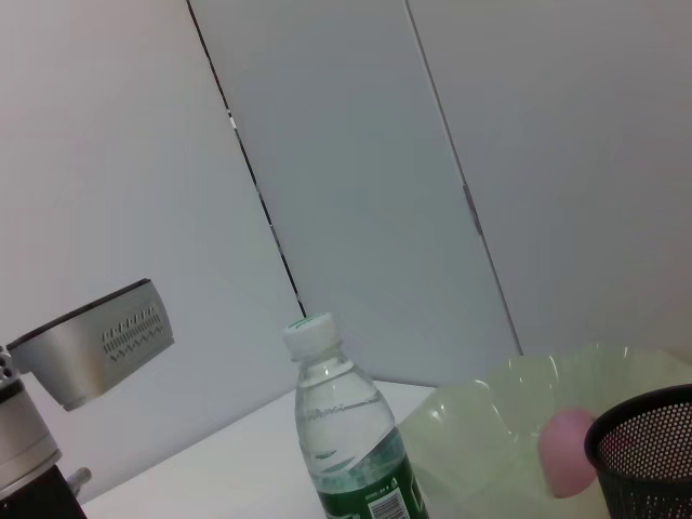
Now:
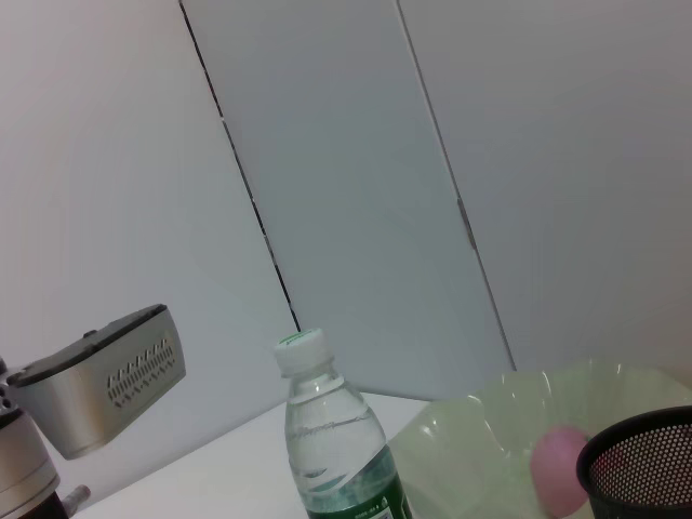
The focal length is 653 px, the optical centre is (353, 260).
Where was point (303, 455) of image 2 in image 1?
[313, 437]
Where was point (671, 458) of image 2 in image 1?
[679, 436]
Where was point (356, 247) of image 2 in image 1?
[362, 235]
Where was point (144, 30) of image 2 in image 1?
[148, 22]
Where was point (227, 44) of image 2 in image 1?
[231, 35]
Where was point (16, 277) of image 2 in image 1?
[26, 269]
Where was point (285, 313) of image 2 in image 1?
[292, 302]
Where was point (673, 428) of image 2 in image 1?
[680, 406]
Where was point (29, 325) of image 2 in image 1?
[39, 317]
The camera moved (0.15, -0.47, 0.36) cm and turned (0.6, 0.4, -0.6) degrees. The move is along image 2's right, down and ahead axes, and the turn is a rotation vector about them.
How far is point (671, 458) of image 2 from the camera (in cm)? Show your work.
Same point in image 1: (679, 436)
Lens distortion: small
Without the rotation = (679, 436) rotated by (-0.6, -0.4, 0.6) degrees = (672, 446)
Parallax in y = 446 - 458 = -12 px
Pixels from centre = 446 - 260 = 186 px
Depth = (focal length * move down - pixels from centre * move ahead) / parallax = (653 * (-0.47) - 186 * 0.36) / (-12) = (-306.91 - 66.96) / (-12) = -373.87 / (-12) = 31.2 cm
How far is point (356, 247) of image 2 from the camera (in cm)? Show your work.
Same point in image 1: (362, 235)
Lens distortion: small
Without the rotation = (362, 235) rotated by (-0.6, -0.4, 0.6) degrees = (358, 242)
Parallax in y = 242 - 247 = -5 px, too small to triangulate
Depth ~ 74.5 cm
